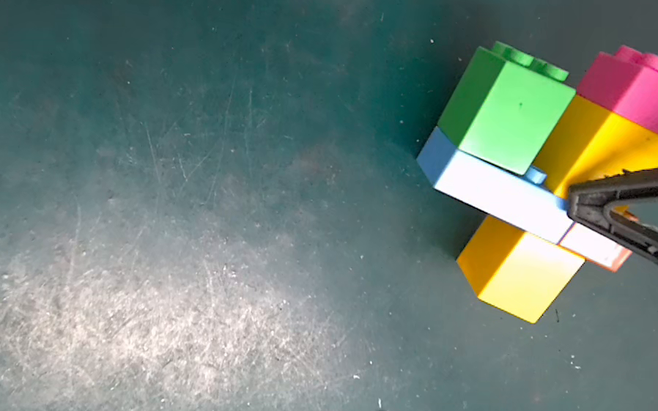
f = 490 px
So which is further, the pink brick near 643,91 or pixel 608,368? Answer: pixel 608,368
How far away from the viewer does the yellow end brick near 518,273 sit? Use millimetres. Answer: roughly 253 mm
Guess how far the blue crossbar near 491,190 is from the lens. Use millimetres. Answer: roughly 231 mm
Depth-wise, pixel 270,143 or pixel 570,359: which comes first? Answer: pixel 270,143
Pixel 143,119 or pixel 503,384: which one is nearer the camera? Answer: pixel 143,119
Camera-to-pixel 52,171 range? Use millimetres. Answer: roughly 177 mm
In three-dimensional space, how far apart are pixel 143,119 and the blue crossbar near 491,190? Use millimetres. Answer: roughly 152 mm
